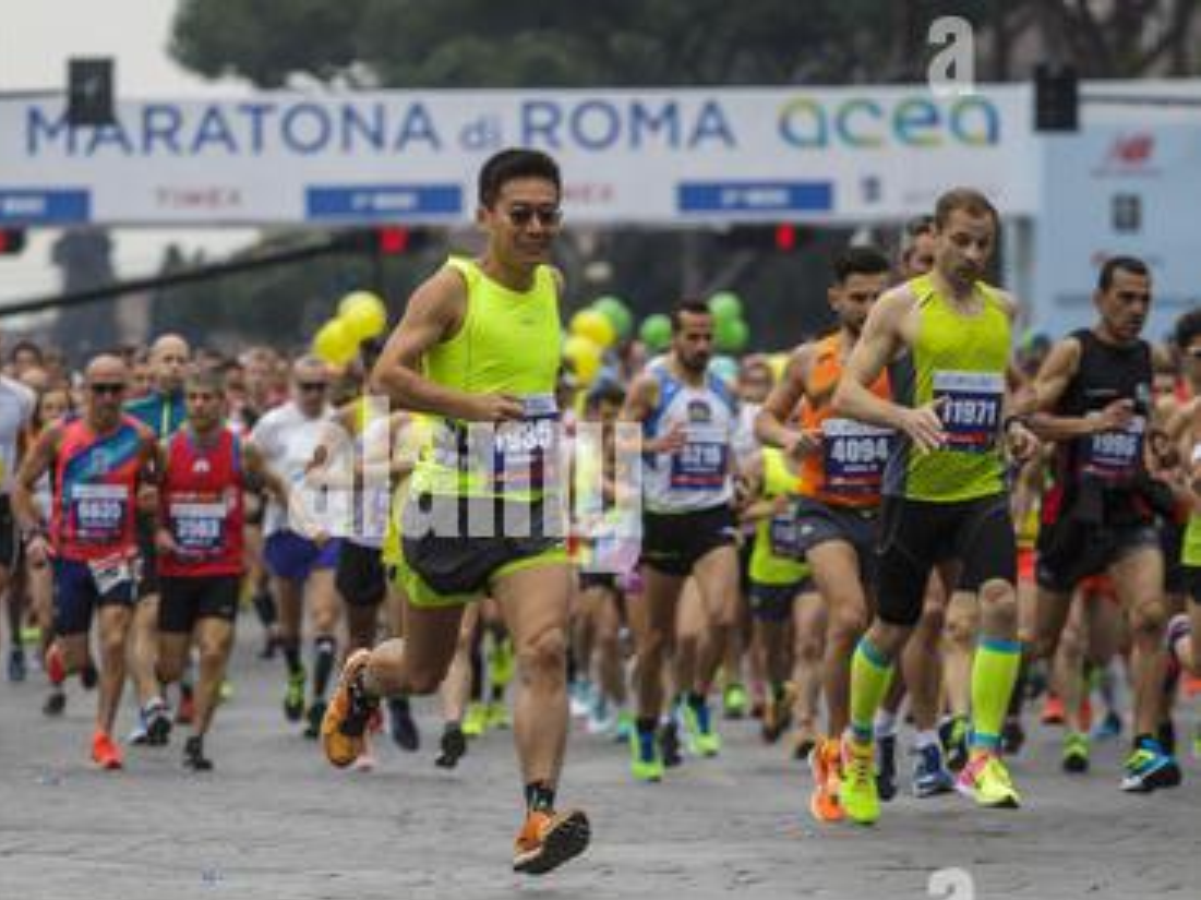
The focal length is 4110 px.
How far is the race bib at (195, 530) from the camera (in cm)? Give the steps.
Edges: (169, 513), (226, 513)
True span: about 24.9 cm
Apparent span = 226 - 169 = 57 px
Depth = focal length * true span / apparent span = 4110 * 24.9 / 57 = 1795.4 cm
